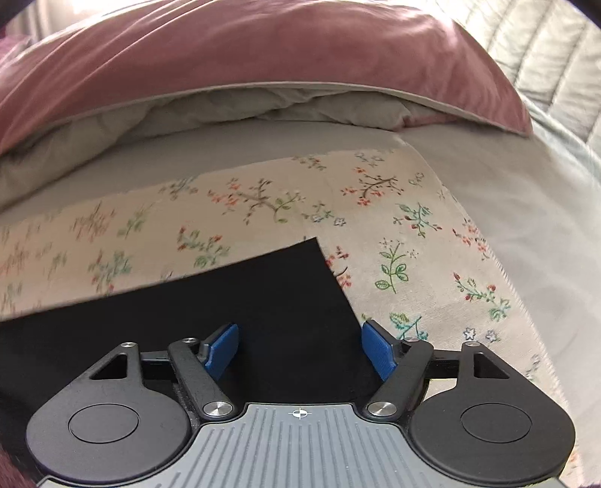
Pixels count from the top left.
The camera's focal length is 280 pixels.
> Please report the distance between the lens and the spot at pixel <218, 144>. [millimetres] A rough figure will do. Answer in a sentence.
I'd estimate 275 mm.
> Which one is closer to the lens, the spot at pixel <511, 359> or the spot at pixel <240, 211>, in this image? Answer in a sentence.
The spot at pixel <511, 359> sits closer.
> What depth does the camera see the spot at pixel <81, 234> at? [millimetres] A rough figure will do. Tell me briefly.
Depth: 192 mm.
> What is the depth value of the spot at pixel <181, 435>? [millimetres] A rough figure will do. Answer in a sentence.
It's about 45 mm away.
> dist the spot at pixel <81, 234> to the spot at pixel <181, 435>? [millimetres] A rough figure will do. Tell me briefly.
Just about 232 mm.
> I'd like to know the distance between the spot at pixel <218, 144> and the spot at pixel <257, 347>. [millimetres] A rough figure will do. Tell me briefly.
Roughly 226 mm.
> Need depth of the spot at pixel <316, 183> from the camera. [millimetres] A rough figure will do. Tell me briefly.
235 mm or so.
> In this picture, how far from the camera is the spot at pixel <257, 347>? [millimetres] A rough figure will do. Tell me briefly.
Roughly 143 mm.
